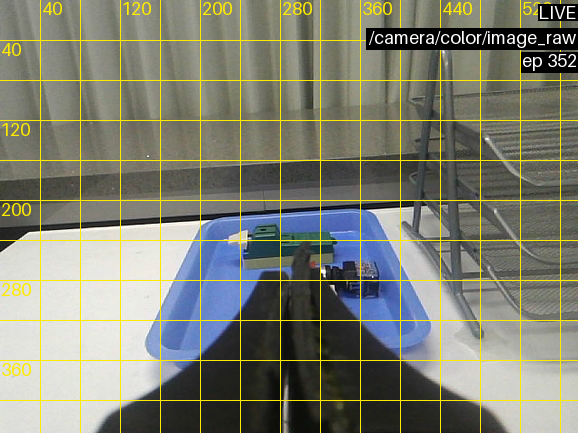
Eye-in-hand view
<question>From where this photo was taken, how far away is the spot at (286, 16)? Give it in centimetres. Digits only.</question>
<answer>112.3</answer>
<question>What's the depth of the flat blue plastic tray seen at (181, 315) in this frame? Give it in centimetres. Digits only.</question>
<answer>46.9</answer>
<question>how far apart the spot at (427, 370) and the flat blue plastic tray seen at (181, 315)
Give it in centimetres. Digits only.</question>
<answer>24.9</answer>
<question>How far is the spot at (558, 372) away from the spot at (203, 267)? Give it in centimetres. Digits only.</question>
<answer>39.8</answer>
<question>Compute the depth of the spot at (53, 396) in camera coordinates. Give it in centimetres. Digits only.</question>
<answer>39.5</answer>
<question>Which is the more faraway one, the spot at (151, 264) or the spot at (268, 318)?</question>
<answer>spot at (151, 264)</answer>
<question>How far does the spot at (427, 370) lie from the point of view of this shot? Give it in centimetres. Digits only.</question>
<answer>39.1</answer>
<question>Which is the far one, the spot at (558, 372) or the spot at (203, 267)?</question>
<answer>spot at (203, 267)</answer>
